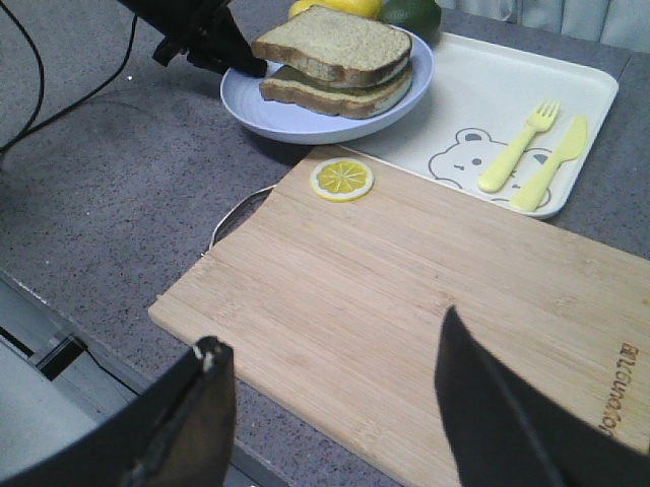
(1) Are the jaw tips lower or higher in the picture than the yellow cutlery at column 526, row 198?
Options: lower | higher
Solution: lower
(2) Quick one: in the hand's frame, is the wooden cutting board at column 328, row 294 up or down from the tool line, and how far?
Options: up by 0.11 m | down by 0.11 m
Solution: down by 0.11 m
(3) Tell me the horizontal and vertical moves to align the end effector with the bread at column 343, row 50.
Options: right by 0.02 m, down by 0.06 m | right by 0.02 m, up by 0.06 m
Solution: right by 0.02 m, up by 0.06 m
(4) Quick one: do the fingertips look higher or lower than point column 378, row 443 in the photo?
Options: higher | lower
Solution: higher
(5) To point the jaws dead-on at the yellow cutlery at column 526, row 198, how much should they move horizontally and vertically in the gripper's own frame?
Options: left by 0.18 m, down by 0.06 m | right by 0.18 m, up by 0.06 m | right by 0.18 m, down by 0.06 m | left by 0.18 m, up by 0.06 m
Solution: right by 0.18 m, down by 0.06 m
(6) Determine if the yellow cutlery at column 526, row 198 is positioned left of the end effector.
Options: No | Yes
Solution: No
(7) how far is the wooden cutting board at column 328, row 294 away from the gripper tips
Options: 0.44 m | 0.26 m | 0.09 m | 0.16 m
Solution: 0.26 m
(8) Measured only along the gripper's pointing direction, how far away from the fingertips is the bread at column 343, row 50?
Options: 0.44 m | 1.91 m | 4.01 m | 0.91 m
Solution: 0.44 m
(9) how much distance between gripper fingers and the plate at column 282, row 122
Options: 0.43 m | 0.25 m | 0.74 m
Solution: 0.43 m
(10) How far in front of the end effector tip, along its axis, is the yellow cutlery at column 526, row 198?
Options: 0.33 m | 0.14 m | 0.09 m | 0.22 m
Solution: 0.33 m
